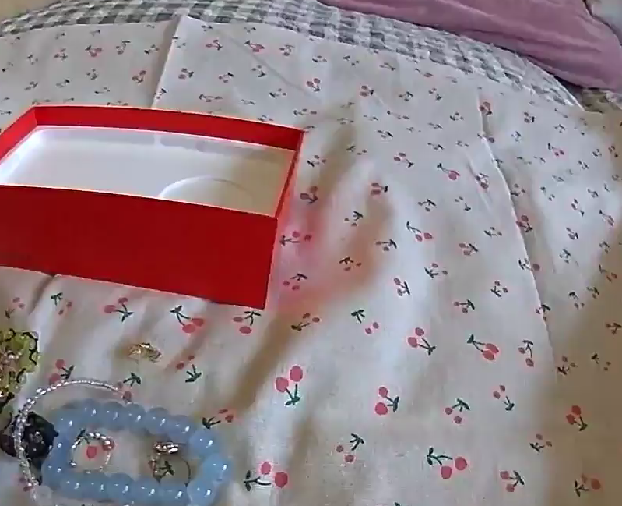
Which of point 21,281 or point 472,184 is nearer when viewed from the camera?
point 21,281

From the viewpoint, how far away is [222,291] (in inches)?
9.13

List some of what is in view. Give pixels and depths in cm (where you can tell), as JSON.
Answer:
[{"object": "cherry-print sheet", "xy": [515, 383], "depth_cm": 22.6}, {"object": "black charm", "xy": [36, 442], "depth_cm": 15.9}, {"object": "open red box", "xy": [118, 235], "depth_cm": 21.5}, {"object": "pale blue beaded bracelet", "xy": [134, 485]}]

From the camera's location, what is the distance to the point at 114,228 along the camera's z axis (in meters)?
0.21

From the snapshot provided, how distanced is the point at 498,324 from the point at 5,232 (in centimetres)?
27.1

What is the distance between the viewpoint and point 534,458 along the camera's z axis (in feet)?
0.64

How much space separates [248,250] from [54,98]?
0.946 ft

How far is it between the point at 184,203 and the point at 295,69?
0.26m

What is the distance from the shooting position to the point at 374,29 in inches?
19.84

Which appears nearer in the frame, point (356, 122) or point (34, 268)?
point (34, 268)

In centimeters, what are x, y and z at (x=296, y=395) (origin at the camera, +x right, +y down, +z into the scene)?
(-0.6, 6.1, 19.8)

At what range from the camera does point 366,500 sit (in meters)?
0.17

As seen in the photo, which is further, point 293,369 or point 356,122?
point 356,122

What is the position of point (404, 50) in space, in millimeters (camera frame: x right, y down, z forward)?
(97, -219, 471)

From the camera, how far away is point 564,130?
16.68 inches

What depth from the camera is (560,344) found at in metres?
0.25

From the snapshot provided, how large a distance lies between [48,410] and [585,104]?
28.49 inches

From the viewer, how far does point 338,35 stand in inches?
18.41
